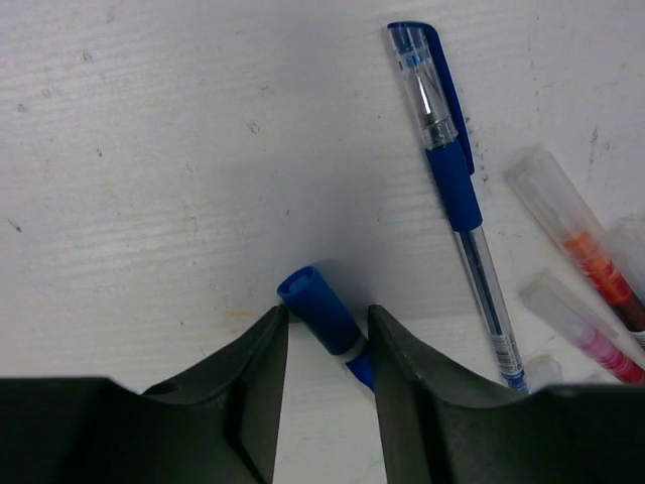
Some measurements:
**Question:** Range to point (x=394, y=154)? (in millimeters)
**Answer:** About 126 millimeters from the camera.

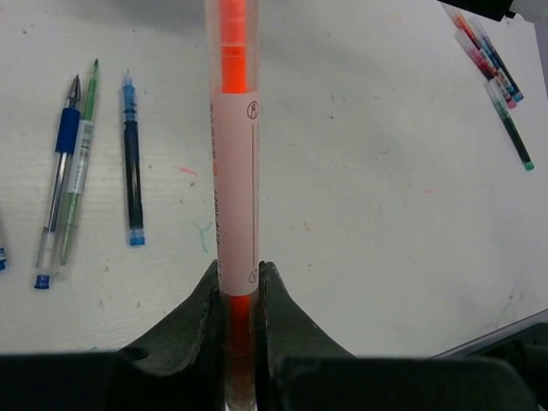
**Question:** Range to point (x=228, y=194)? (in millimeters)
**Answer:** About 86 millimeters from the camera.

